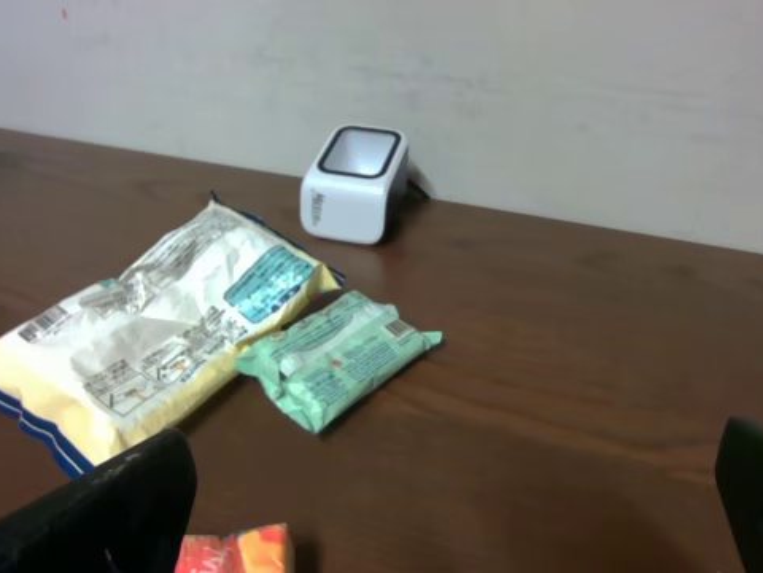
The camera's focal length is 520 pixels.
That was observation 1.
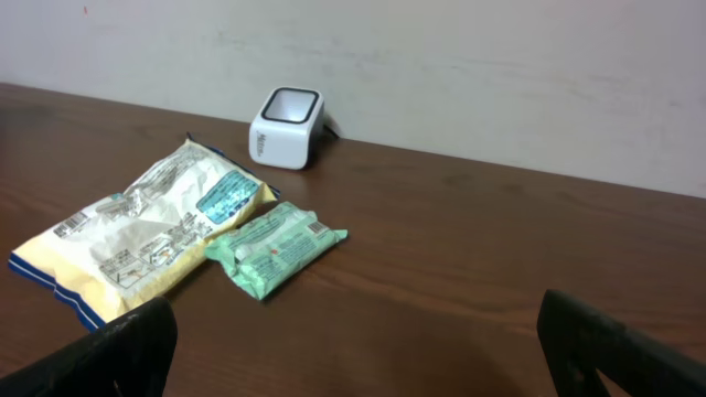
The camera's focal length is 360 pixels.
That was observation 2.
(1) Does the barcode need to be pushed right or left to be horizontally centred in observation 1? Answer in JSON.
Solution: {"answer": "right"}
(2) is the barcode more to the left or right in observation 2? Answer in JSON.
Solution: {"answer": "left"}
